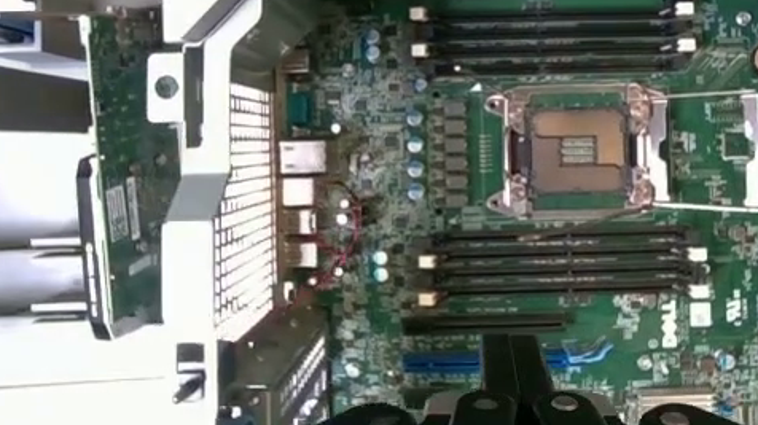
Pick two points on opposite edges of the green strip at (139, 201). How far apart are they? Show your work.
True size ≈ 15.7 cm
Endpoints: (127, 17), (147, 322)
Size in pixels = sqrt((147 - 127)^2 + (322 - 17)^2) = 306 px
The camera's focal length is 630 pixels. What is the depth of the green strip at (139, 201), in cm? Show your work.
Distance = focal length * true size / size in pixels = 630 * 15.7 / 306 = 32.3 cm
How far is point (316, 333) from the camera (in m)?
0.33
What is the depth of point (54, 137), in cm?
36.8
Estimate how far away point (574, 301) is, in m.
0.35
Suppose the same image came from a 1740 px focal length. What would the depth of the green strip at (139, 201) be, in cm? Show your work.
Distance = focal length * true size / size in pixels = 1740 * 15.7 / 306 = 89.3 cm
